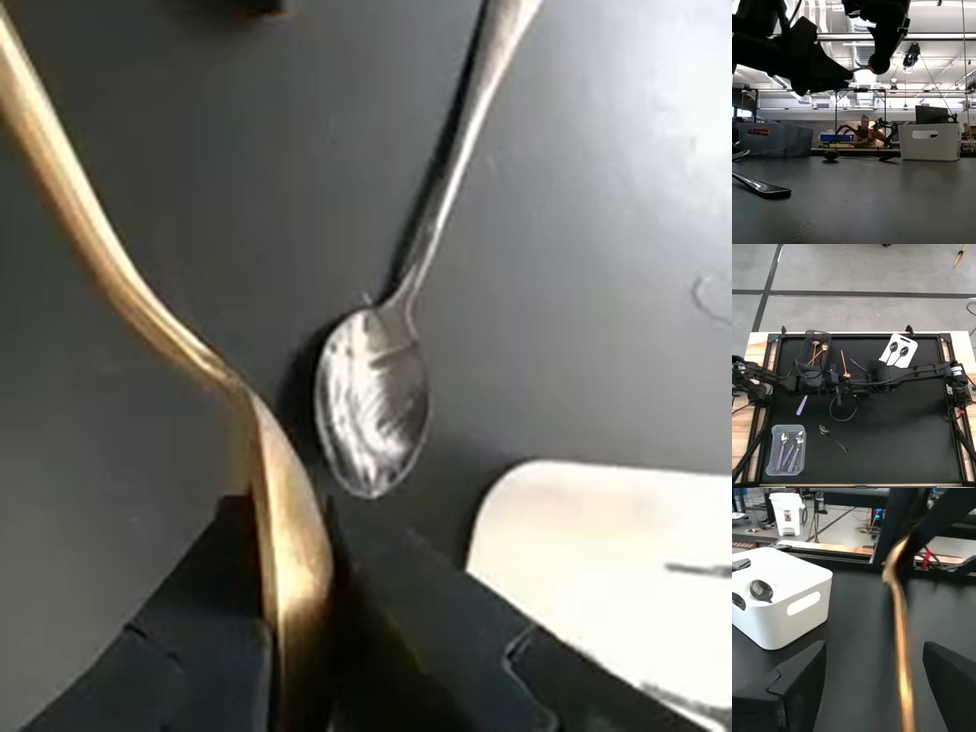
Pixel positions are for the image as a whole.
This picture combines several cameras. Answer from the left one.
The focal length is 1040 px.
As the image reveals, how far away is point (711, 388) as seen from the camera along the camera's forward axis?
1.251 ft

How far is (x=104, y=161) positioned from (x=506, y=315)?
13.6cm

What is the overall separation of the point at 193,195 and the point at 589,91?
14.1cm

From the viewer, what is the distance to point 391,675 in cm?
7.7

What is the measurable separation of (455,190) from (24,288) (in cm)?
13.4

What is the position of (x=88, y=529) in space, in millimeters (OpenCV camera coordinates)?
(-75, 44, 271)

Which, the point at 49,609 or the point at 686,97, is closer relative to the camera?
the point at 49,609

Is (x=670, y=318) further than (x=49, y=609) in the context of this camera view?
Yes

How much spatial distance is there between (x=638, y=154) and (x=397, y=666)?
0.31 meters

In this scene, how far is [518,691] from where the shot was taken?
6.8cm

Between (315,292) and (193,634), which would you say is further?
(315,292)

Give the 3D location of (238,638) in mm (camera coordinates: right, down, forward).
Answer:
(-9, 19, 73)

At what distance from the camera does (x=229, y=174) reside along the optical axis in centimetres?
28.4

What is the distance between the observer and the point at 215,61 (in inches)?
11.02

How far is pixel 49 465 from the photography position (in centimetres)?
26.4

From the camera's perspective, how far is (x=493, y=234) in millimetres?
330

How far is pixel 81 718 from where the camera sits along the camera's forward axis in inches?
2.39
